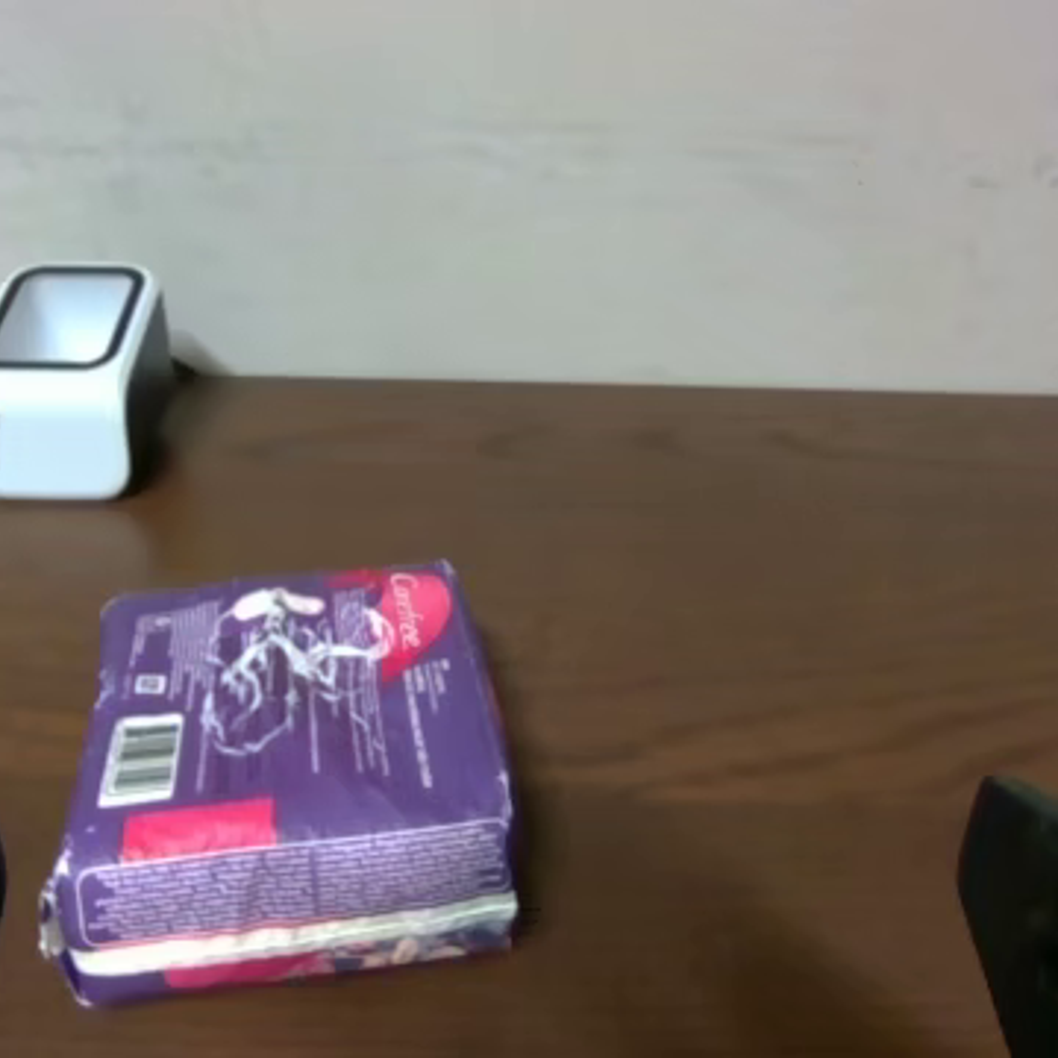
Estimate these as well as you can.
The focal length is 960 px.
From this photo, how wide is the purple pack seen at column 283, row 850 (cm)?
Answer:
10.7 cm
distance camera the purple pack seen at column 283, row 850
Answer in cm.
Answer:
22.1 cm
